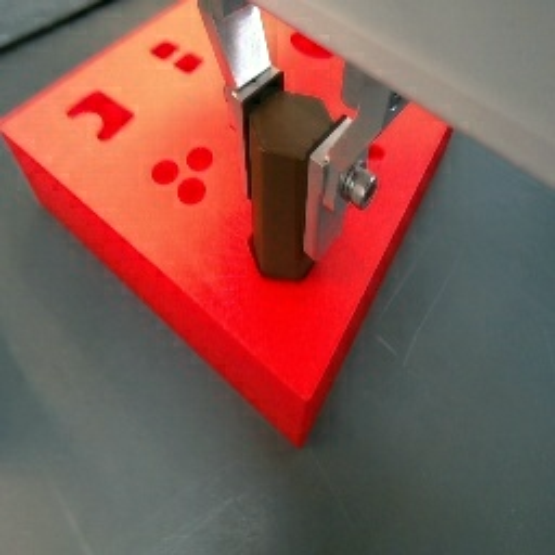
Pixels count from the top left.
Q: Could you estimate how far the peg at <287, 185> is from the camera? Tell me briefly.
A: I'd estimate 127 mm.
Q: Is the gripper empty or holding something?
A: The gripper is holding something between its two fingers.
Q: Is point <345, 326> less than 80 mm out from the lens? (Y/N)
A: N
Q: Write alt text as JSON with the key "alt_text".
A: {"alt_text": "A metal gripper holding a dark brown hexagonal peg at a red board with shaped holes"}
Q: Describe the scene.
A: A metal two-fingered gripper grasps a dark hexagonal peg, with its lower end at the top of a thick red board. The board has several cutouts, including a cluster of three round ones and a notched shape. It rests on a dark grey, lightly scratched surface.
